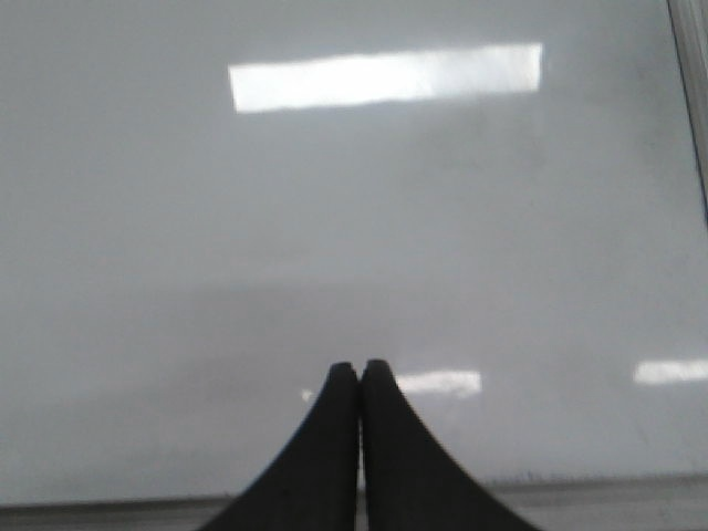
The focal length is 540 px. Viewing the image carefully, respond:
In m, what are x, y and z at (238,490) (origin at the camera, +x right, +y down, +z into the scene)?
(-0.046, 0.091, 0.210)

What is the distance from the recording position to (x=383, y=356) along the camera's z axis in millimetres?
218

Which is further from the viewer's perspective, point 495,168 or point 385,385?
point 495,168

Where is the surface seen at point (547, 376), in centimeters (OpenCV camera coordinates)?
(7.6, 4.9, 21.8)

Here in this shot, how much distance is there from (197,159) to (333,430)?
17.6 cm

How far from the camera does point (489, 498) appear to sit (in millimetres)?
67

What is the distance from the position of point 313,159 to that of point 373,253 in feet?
0.16

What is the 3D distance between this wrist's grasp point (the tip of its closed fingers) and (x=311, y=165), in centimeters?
13.6

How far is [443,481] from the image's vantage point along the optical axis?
71mm

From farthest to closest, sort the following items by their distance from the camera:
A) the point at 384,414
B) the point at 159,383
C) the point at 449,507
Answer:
the point at 159,383
the point at 384,414
the point at 449,507

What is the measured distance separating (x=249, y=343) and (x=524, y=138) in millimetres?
146

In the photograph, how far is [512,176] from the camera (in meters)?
0.23

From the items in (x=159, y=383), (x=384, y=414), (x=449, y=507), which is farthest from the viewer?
(x=159, y=383)

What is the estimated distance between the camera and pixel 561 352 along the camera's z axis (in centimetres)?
22.1

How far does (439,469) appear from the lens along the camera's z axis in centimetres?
7.4

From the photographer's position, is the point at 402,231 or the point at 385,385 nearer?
the point at 385,385

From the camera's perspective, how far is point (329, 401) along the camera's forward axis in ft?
0.31

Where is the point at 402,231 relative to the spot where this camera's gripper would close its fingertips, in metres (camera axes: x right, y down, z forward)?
(0.018, -0.041, 0.112)

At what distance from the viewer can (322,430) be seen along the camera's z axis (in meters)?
0.09

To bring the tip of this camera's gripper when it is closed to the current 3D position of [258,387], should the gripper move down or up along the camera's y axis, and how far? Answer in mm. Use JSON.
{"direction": "down", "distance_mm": 22}

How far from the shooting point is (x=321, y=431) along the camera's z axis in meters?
0.08

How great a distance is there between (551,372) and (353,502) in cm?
16.8

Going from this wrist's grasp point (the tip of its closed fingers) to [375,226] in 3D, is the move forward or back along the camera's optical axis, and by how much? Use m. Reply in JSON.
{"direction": "forward", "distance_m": 0.112}

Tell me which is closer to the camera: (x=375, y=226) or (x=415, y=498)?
(x=415, y=498)

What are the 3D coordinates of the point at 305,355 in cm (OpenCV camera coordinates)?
(-2.1, 4.1, 21.9)

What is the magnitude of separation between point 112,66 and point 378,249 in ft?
0.47
